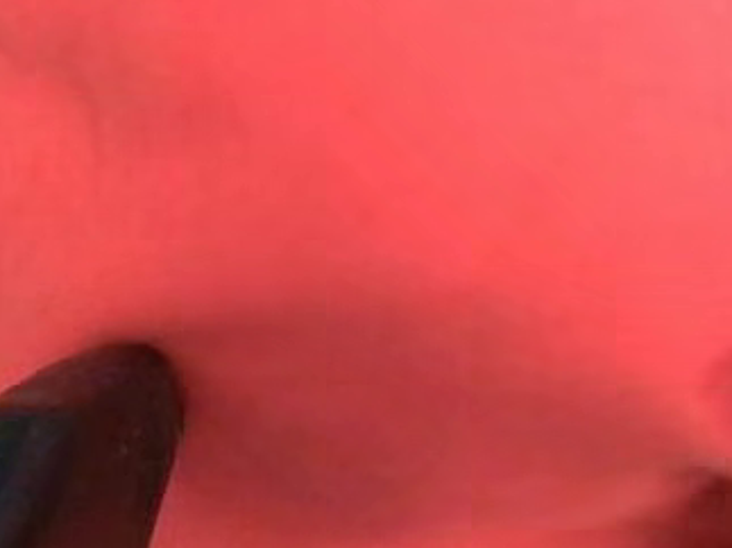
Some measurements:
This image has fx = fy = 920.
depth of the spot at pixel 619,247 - 8.0 cm
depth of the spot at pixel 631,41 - 7.9 cm
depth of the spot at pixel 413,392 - 8.9 cm
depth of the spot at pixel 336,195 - 8.0 cm
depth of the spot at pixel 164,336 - 9.3 cm
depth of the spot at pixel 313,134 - 8.0 cm
